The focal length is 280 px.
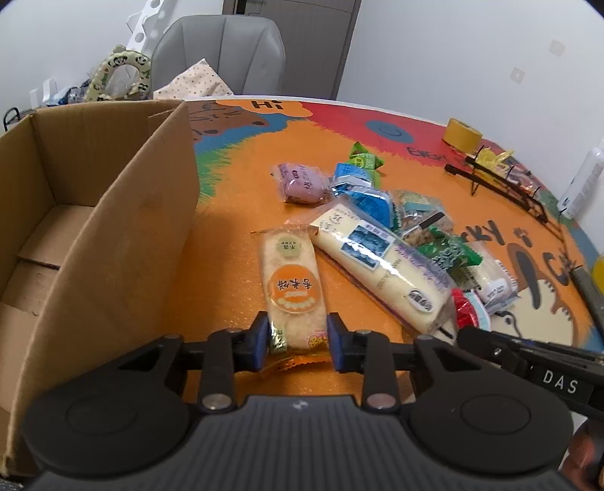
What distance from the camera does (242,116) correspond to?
0.385 m

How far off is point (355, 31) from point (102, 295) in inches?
81.67

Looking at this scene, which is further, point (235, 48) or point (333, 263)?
point (235, 48)

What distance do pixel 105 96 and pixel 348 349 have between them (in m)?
1.742

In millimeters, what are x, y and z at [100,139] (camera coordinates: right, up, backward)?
(-148, 84, -158)

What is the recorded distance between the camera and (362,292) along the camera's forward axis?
0.665 feet

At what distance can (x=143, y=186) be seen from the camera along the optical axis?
10.9 cm

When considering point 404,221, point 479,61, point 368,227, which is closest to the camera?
point 368,227

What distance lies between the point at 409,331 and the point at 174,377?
161 millimetres

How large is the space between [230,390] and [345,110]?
0.536 m

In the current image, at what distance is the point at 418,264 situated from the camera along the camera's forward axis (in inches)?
7.36

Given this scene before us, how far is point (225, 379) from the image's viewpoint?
7.0cm

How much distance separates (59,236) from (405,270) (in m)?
0.275

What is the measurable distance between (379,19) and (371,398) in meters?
1.848

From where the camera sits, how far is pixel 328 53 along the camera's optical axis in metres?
1.582

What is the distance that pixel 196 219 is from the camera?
0.224 m

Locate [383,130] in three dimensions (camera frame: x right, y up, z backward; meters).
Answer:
(0.147, 0.215, -0.446)

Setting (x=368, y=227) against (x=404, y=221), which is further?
(x=404, y=221)

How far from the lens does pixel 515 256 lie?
0.915 feet

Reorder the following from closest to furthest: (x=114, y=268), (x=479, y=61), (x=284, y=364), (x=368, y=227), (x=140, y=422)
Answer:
(x=140, y=422), (x=114, y=268), (x=284, y=364), (x=368, y=227), (x=479, y=61)

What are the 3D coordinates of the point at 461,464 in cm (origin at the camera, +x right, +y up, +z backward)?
(3.1, -4.0, -3.5)

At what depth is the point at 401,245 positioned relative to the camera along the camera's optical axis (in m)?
0.196

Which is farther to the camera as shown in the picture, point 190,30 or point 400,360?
point 190,30
